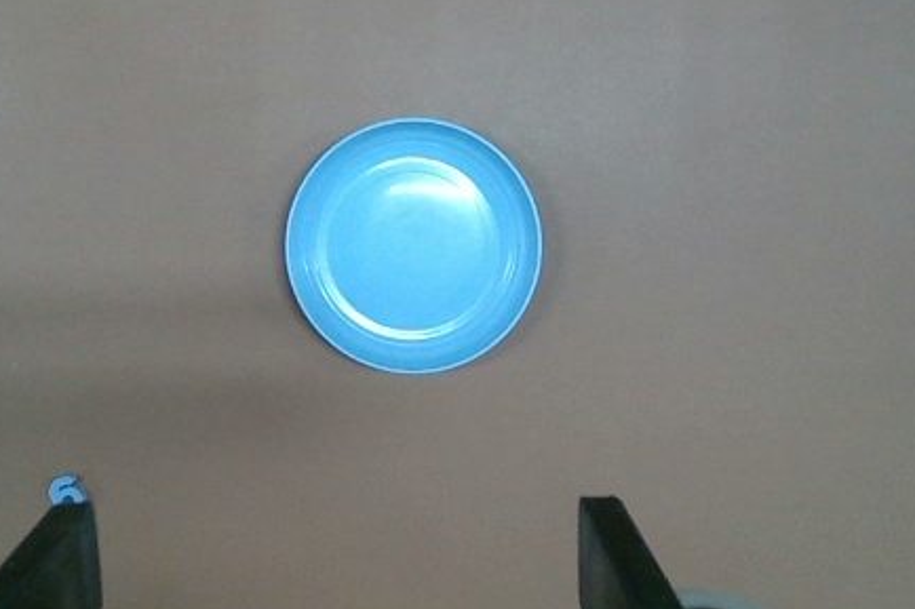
camera to the blue plate at (416, 220) distance pls
(Unit: mm) About 645 mm.
width of the blue plate at (416, 220)? (Unit: mm) About 195 mm.
